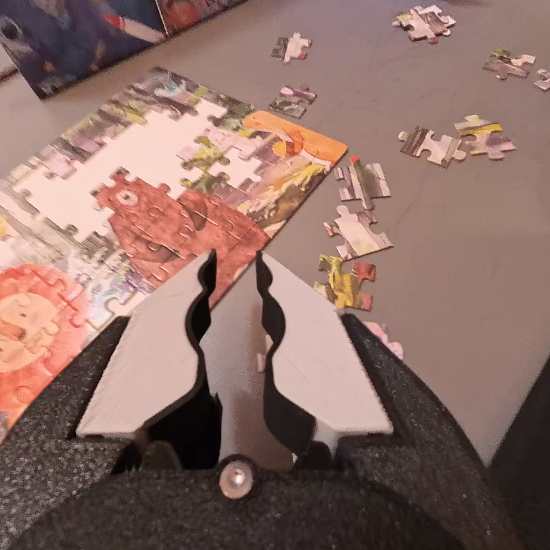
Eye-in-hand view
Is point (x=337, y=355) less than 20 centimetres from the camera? yes
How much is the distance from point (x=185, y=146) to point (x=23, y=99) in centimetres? 19.1
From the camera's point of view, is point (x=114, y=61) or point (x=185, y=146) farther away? point (x=114, y=61)
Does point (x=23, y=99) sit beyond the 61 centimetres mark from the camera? no
